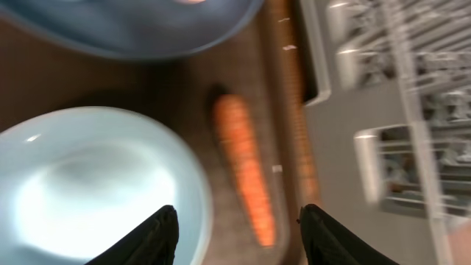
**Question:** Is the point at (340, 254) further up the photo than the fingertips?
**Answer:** No

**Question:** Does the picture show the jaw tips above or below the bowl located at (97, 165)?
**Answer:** Below

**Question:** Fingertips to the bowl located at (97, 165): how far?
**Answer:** Roughly 11.5 cm

